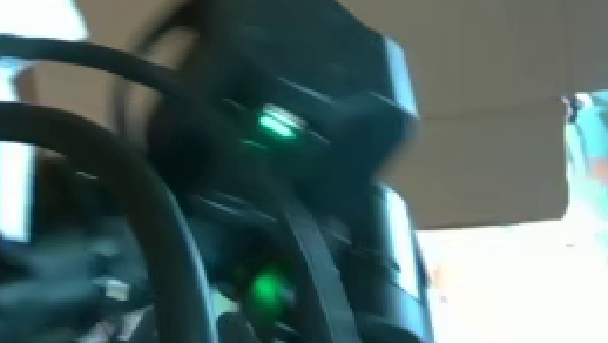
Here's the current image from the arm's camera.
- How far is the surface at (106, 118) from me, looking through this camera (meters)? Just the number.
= 0.953
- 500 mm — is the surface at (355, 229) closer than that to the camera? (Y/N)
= Y
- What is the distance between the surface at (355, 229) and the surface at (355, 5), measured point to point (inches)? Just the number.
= 25.8
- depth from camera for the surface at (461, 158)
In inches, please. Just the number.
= 37.7
